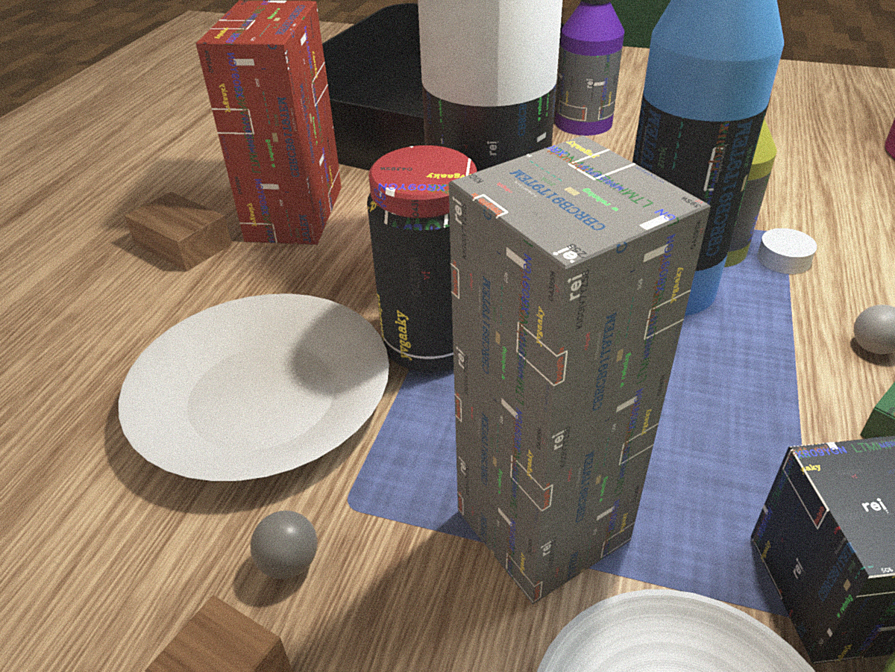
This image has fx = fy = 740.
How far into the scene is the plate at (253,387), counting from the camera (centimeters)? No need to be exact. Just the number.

49

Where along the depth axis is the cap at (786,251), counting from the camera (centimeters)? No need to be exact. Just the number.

57

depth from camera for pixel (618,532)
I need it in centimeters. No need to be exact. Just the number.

38

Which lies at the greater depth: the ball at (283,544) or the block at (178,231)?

block

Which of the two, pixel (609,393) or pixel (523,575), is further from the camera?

pixel (523,575)

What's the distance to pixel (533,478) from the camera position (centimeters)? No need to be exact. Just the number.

31

